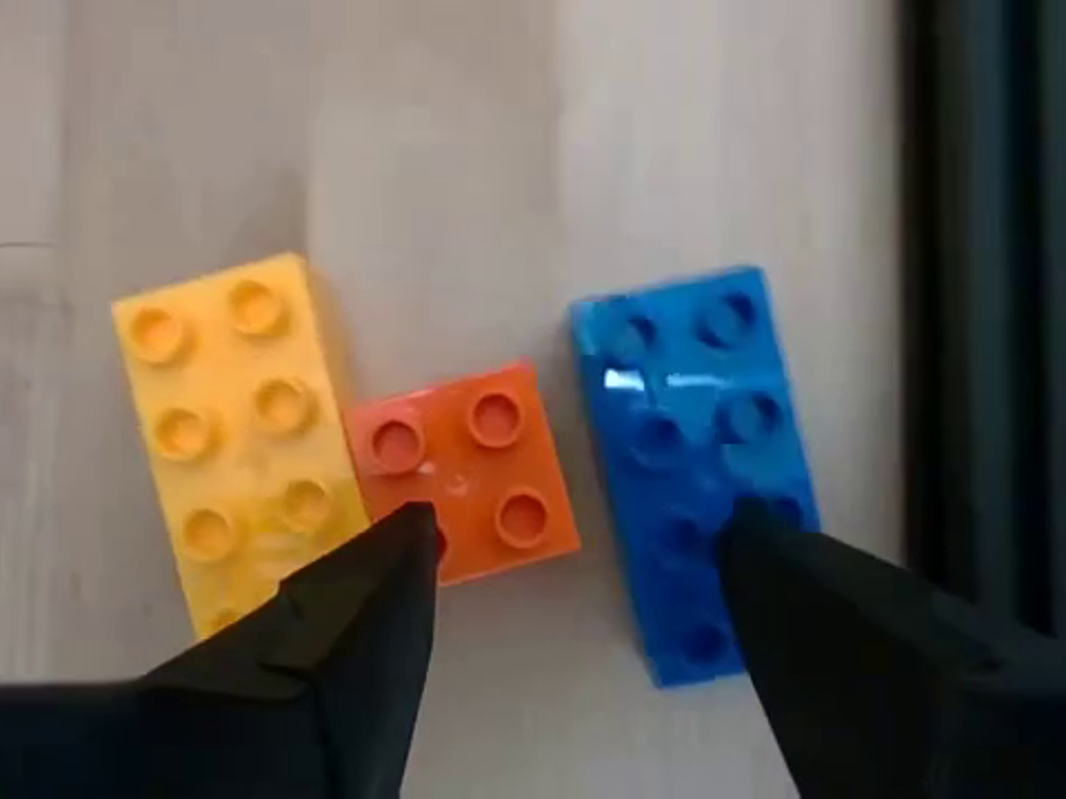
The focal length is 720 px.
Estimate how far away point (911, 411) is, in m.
0.13
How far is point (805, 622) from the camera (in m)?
0.08
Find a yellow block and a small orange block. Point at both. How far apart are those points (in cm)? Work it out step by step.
Yellow block: at (227, 429), depth ≈ 10.6 cm
Small orange block: at (465, 471), depth ≈ 10.7 cm
Difference in the image plane ≈ 3.6 cm
Depth difference = 10.7 − 10.6 = 0.1 cm
Distance = √(difference in the image plane² + depth difference²) = √(3.6² + 0.1²) = 3.6 cm
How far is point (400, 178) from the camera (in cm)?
12.8
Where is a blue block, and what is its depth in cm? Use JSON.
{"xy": [700, 462], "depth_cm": 10.6}
